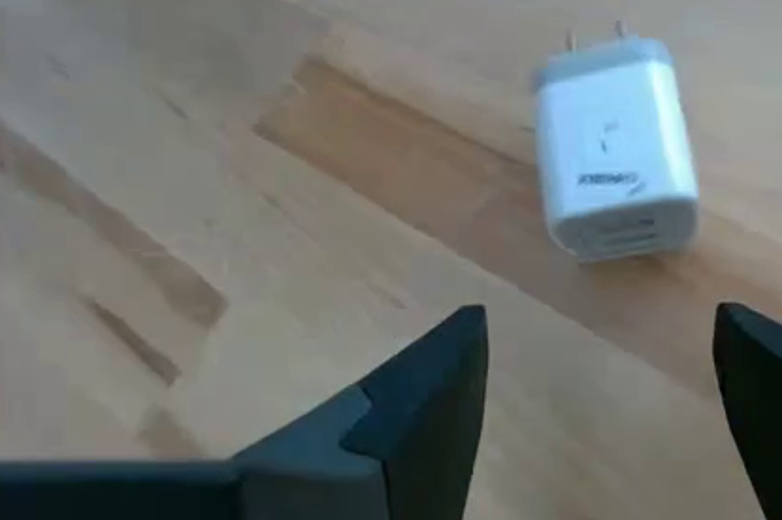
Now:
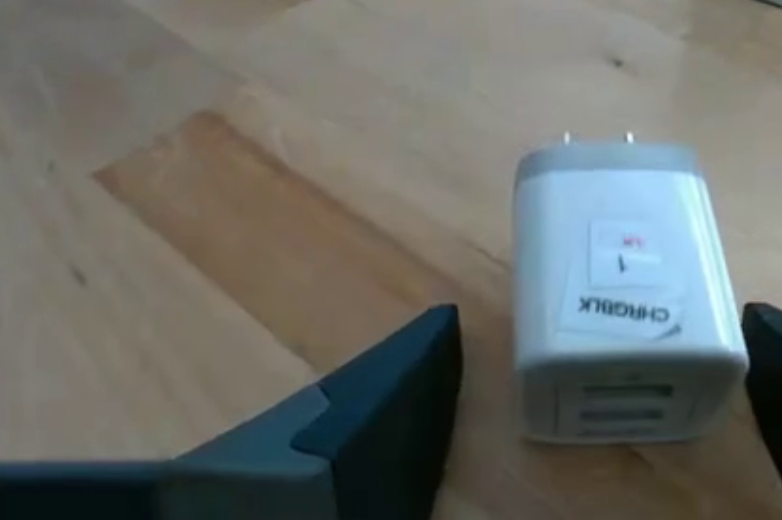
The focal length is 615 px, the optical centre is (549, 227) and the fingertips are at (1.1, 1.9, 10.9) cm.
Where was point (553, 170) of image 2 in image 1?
[553, 82]
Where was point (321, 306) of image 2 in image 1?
[431, 196]
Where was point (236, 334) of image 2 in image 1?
[384, 225]
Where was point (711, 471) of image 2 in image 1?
[700, 262]
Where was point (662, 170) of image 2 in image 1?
[634, 66]
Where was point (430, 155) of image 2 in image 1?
[480, 59]
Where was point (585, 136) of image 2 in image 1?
[586, 34]
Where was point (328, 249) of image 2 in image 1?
[425, 153]
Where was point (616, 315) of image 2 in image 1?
[603, 183]
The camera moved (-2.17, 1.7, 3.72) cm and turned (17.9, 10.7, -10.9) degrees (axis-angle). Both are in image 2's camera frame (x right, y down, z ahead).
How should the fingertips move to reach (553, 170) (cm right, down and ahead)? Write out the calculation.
Match in image 1: (553, 82)
Lens distortion: small
Corrected for the turn = (553, 82) rotated by (-17.9, -10.7, 10.9) degrees = (447, 268)
Parallax in x = 447 - 553 = -106 px
Pixels from centre = 447 - 549 = -102 px
Depth = (focal length * move right - pixels from centre * move ahead) / parallax = (615 * (-2.17) - (-102) * 3.72) / (-106) = (-1334.55 - (-379.44)) / (-106) = -955.11 / (-106) = 9.0 cm
Right of the camera = (x - centre x) * depth / focal length = (553 - 549) * 9.0 / 615 = 0.1 cm
Down from the camera = (y - centre y) * depth / focal length = (170 - 227) * 9.0 / 615 = -0.8 cm
Offset = (right, down, depth) - fingertips = (0.1, -0.8, 9.0) - (1.1, 1.9, 10.9) = (-1.0, -2.7, -1.9) cm
Between the fingers? no
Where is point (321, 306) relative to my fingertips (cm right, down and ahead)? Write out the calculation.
Match in image 1: (431, 196)
Lens distortion: small
Corrected for the turn = (431, 196) rotated by (-17.9, -10.7, 10.9) degrees = (290, 359)
Parallax in y = 359 - 306 = 53 px
Pixels from centre = 359 - 227 = 132 px
Depth = (focal length * move down - pixels from centre * move ahead) / parallax = (615 * 1.7 - 132 * 3.72) / 53 = (1045.5 - 491.04) / 53 = 554.46 / 53 = 10.5 cm
Right of the camera = (x - centre x) * depth / focal length = (321 - 549) * 10.5 / 615 = -3.9 cm
Down from the camera = (y - centre y) * depth / focal length = (306 - 227) * 10.5 / 615 = 1.3 cm
Offset = (right, down, depth) - fingertips = (-3.9, 1.3, 10.5) - (1.1, 1.9, 10.9) = (-5.0, -0.6, -0.4) cm
Between the fingers? maybe
